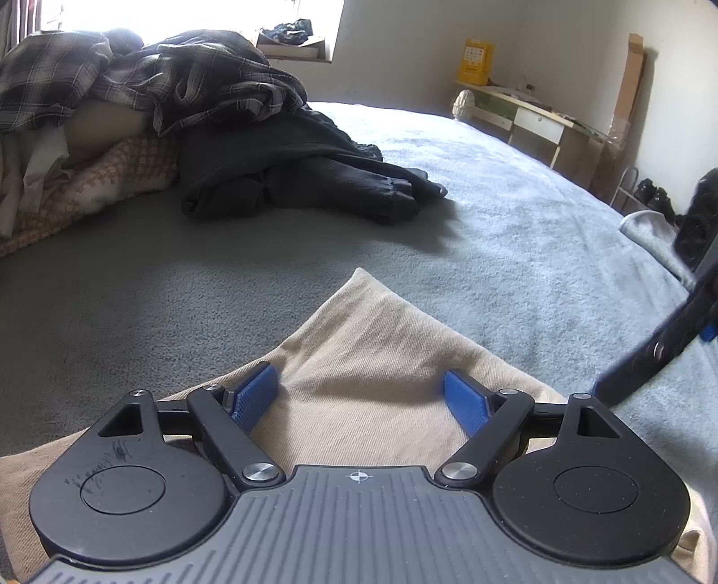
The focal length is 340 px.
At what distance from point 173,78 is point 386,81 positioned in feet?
5.288

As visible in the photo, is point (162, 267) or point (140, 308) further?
point (162, 267)

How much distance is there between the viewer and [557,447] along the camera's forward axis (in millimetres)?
61

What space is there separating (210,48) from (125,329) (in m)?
0.280

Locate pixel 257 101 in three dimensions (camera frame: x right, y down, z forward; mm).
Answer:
(-94, -179, 264)

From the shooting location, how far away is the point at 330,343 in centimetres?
15.0

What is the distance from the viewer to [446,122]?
0.953m

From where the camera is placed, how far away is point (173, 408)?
86 mm

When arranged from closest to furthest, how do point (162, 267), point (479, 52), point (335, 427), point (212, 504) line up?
point (212, 504)
point (335, 427)
point (162, 267)
point (479, 52)

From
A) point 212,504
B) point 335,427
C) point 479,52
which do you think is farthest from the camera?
point 479,52

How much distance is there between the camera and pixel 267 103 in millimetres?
272

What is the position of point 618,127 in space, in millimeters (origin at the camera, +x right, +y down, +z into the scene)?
(1333, -863, 1185)

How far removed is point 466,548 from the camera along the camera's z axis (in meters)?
0.039

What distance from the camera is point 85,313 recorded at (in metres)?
0.163

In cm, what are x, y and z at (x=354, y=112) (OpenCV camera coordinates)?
(-1.5, -47.3, 78.4)

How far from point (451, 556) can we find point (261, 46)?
185.4 centimetres

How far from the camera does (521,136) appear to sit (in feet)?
4.577

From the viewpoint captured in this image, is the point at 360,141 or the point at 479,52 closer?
the point at 360,141

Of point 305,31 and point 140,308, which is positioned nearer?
point 140,308

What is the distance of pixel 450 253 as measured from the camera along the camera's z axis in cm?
28.9

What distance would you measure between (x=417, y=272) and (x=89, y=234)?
28.5 centimetres

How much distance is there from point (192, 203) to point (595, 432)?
0.280 metres

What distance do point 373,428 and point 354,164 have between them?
0.843ft
